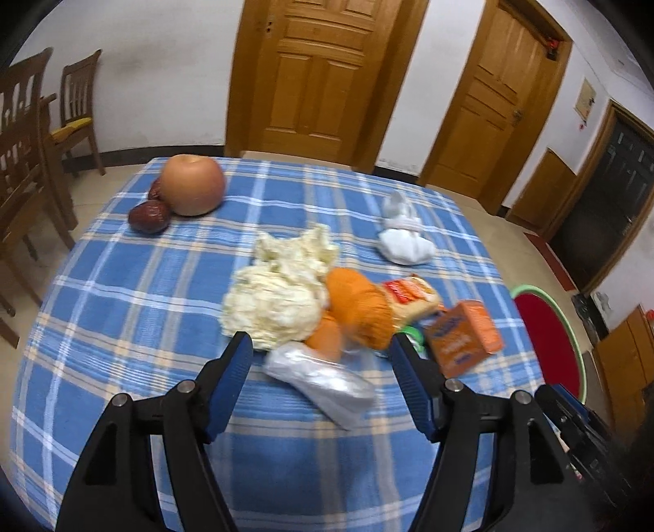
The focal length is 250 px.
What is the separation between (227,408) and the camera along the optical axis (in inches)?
3.04

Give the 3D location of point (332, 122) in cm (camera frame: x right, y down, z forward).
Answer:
(6.0, -100.7, 149.3)

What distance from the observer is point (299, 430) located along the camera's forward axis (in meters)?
0.135

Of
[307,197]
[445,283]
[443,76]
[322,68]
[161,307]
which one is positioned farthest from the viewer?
[322,68]

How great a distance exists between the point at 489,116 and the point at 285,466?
90.36 inches

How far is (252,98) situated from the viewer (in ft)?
4.307

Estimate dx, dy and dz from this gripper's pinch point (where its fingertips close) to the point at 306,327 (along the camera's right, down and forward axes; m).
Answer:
(-0.010, -0.001, 0.017)

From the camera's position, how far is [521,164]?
1491 millimetres

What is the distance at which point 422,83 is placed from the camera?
3.620 ft

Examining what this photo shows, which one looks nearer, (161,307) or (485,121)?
(161,307)

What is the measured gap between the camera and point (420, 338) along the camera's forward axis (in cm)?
18.4

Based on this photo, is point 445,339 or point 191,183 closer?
point 445,339

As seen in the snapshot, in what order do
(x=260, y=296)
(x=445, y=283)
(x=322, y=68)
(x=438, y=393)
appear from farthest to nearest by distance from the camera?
(x=322, y=68)
(x=445, y=283)
(x=260, y=296)
(x=438, y=393)

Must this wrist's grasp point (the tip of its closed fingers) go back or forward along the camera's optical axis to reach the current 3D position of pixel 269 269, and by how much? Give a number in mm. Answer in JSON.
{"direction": "forward", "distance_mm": 39}

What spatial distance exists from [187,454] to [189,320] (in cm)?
14.2

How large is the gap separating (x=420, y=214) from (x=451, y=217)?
6.6 centimetres

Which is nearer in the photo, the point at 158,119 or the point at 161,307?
the point at 161,307

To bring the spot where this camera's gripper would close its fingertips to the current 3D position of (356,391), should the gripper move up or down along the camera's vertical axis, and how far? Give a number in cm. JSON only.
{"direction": "down", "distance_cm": 3.5}

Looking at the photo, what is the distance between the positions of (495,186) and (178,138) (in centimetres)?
253.1

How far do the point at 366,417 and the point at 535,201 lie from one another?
2.763 metres

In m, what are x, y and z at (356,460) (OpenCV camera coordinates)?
(0.021, 0.122, 0.127)

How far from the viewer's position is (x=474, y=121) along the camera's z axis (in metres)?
1.444

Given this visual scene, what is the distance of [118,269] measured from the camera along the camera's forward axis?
17.7 cm

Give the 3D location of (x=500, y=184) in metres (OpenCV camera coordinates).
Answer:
(1.574, -0.771, 1.749)

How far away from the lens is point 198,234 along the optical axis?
0.227 metres

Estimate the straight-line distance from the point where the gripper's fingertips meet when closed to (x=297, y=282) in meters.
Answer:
0.040

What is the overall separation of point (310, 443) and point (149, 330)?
0.460 feet
